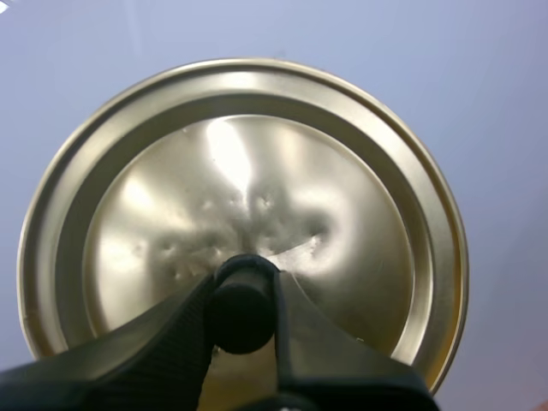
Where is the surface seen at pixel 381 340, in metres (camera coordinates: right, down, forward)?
(0.050, 0.067, 0.164)

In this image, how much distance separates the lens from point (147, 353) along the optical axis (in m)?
0.070

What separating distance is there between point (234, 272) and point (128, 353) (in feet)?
0.192

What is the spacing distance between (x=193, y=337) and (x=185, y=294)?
0.51 inches

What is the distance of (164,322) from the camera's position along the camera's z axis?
8.3cm

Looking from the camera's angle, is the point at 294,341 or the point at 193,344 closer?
the point at 294,341

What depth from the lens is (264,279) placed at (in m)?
0.121

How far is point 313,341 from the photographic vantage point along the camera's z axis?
0.231 feet

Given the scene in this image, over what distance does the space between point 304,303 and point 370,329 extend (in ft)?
0.284

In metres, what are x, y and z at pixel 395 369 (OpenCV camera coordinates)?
(0.021, 0.030, 0.060)

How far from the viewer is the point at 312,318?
0.277 feet

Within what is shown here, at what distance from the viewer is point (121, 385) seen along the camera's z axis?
0.060m

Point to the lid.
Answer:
(258, 171)

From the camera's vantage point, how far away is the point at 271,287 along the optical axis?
119mm

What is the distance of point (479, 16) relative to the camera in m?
0.243

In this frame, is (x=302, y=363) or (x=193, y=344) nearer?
(x=302, y=363)

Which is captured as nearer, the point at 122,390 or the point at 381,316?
the point at 122,390
